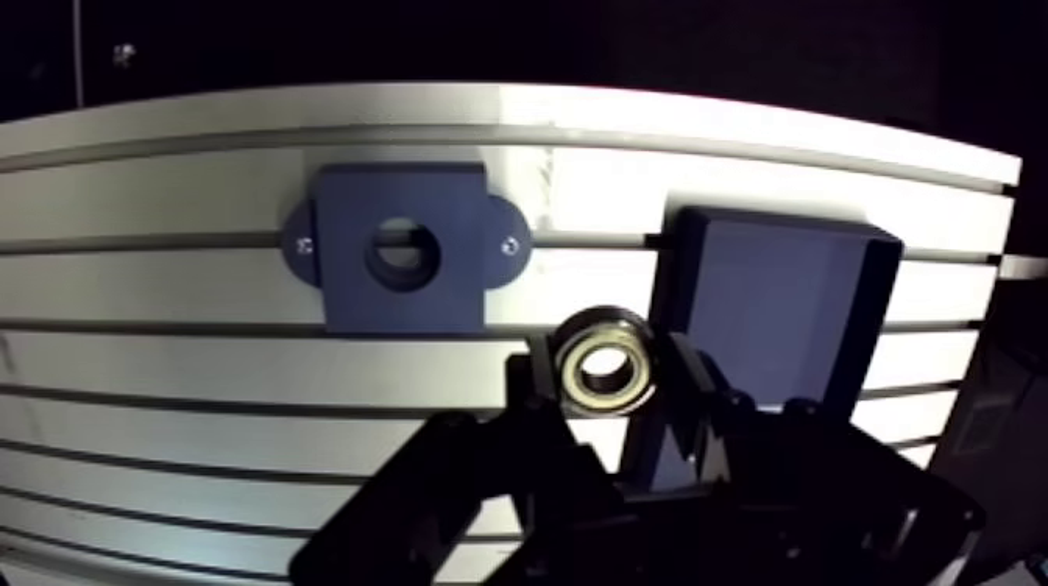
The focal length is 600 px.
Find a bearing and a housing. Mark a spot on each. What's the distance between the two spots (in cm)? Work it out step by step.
Bearing: at (605, 373), depth ≈ 18.7 cm
Housing: at (407, 304), depth ≈ 27.0 cm
Difference in the image plane ≈ 7.8 cm
Depth difference = 27.0 − 18.7 = 8.3 cm
Straight-line distance = √(difference in the image plane² + depth difference²) = √(7.8² + 8.3²) = 11.4 cm
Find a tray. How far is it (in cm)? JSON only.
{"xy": [778, 296], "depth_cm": 30.3}
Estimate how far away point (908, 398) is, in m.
0.350
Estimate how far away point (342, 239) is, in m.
0.256
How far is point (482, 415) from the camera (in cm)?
32.8
